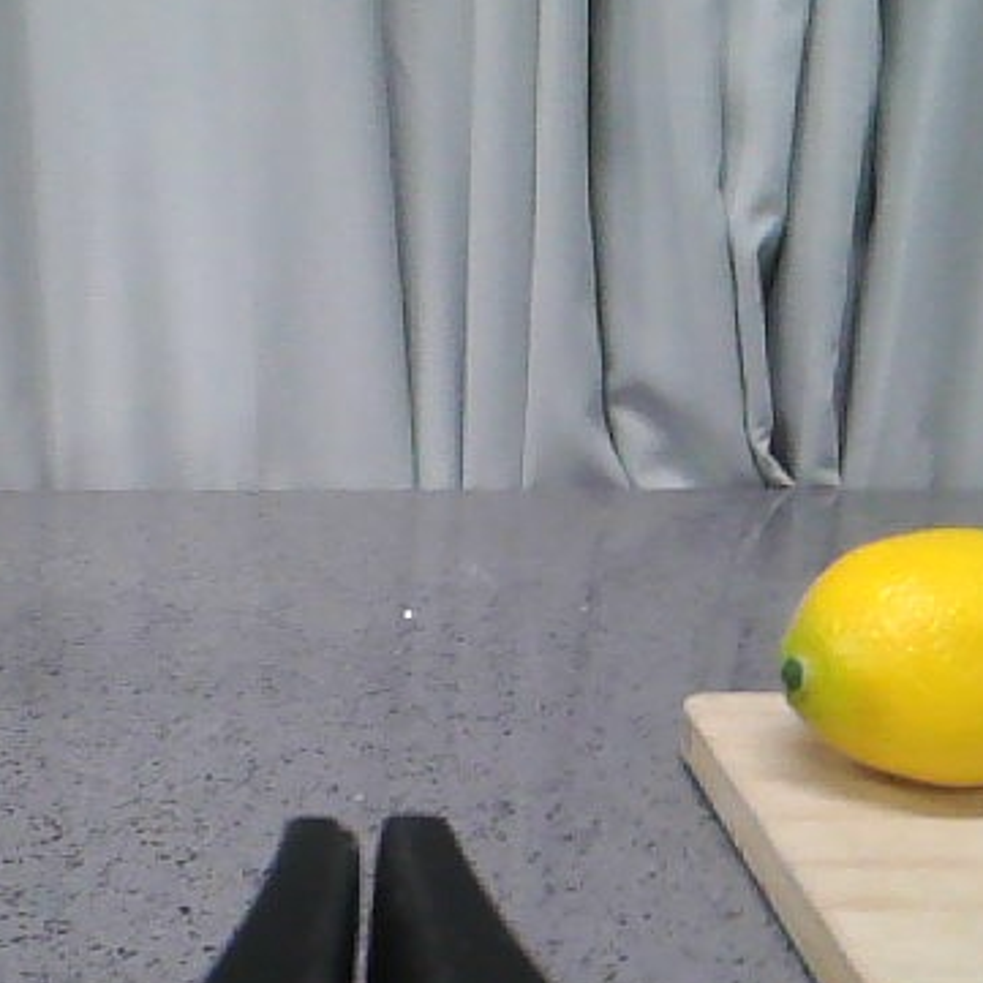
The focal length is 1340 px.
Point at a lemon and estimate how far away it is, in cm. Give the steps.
Pixel: (951, 652)
Endpoints: (925, 779), (975, 530)
Size in pixels = √((975 − 925)² + (779 − 530)²) = 254 px
Real size ≈ 6.5 cm
Distance from the camera = focal length × real size ÷ size in pixels = 1340 × 6.5 ÷ 254 = 34.3 cm
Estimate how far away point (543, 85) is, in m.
0.660
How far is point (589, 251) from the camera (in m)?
0.694
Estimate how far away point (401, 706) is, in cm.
44.1
